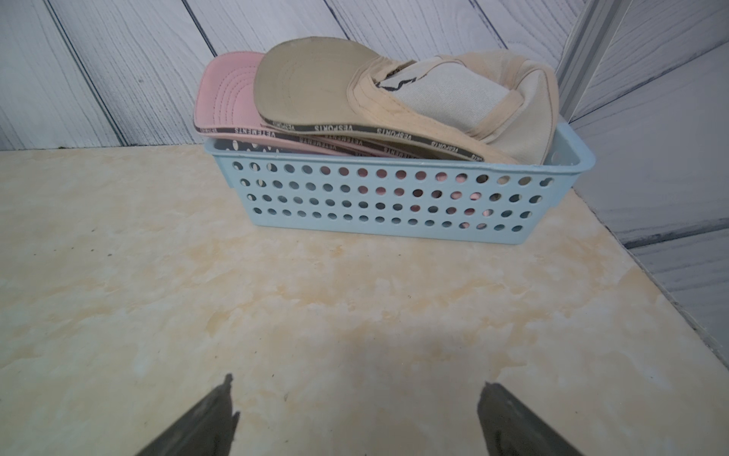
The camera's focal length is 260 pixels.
**In a horizontally flipped print of this photo, which half, right or left, should you tell a friend to check for the part of the light blue basket at (477, 201)?
1. left
2. right**
1.

**Would the NumPy slice img[:, :img.shape[1] // 2] include the part of the light blue basket at (477, 201)?
1. yes
2. no**
2.

